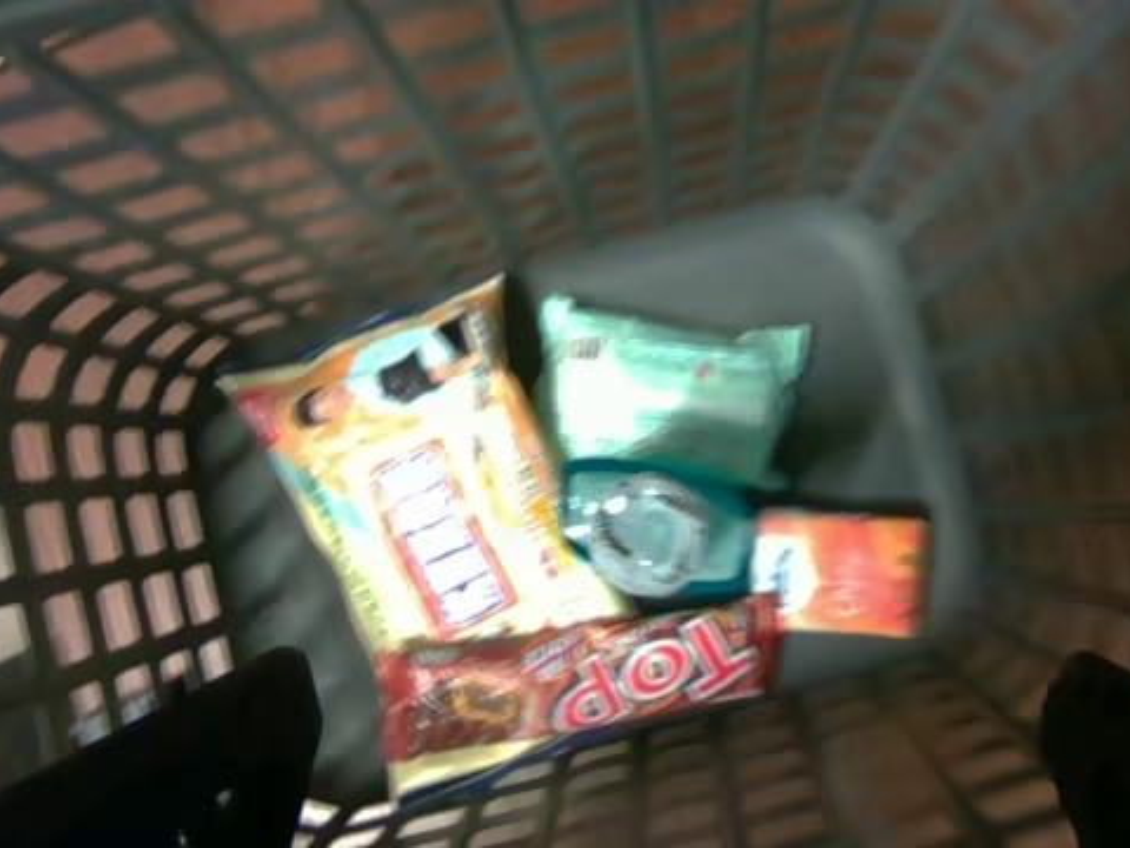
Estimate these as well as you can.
estimated width of the small orange packet near x=841, y=561 (inches): 2.1
the small orange packet near x=841, y=561 maximum length (inches): 3.1
the pale green packet near x=657, y=389 z distance from camera (inches): 14.0
